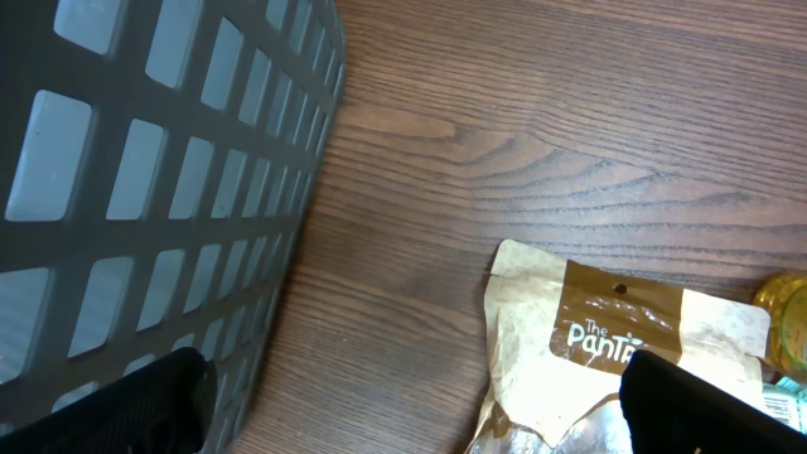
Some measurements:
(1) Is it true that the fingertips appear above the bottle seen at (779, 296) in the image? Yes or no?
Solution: no
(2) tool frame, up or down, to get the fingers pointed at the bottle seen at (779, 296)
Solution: down
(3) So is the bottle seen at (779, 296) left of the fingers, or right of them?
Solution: right
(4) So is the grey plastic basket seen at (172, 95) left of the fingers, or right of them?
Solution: left
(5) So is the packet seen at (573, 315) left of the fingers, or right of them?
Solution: right
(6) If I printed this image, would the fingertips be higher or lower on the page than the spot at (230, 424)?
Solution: higher
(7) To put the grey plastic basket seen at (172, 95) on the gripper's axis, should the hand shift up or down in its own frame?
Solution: up
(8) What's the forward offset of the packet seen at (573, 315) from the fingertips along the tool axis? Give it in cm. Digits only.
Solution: 12.3
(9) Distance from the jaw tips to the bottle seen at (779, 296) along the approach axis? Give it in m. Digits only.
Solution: 0.119
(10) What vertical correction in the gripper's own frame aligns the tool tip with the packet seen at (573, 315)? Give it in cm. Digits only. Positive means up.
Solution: -8.0
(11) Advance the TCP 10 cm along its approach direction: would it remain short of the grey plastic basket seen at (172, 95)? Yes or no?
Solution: no
